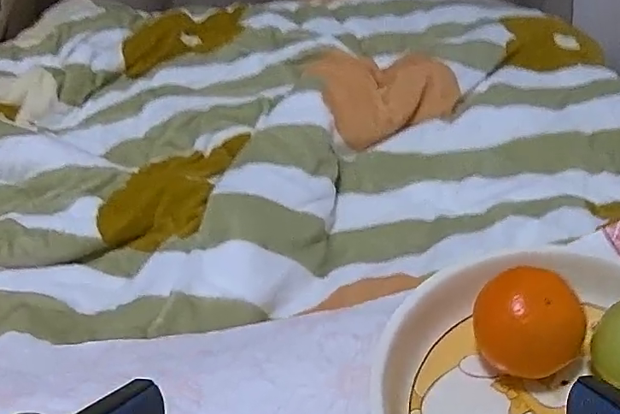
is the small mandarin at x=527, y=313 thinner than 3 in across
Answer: yes
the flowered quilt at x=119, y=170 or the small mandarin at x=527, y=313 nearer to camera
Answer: the small mandarin
